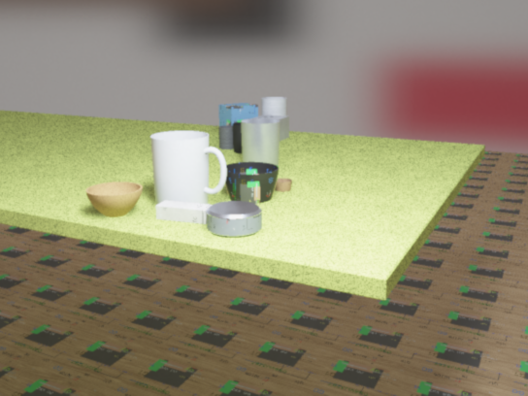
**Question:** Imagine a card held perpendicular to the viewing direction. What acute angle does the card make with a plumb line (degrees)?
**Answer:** 16

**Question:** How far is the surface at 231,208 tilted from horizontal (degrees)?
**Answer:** 0

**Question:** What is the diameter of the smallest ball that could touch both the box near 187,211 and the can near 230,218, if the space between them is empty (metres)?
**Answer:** 0.01

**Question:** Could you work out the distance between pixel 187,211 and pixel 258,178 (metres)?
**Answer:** 0.15

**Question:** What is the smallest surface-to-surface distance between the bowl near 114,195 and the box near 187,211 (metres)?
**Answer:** 0.04

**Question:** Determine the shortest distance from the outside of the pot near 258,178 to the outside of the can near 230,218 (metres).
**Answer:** 0.09

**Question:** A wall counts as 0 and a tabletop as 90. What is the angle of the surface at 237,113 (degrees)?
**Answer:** 0

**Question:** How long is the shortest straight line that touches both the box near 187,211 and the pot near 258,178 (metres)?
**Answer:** 0.09

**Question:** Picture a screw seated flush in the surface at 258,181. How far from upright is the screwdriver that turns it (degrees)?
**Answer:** 80

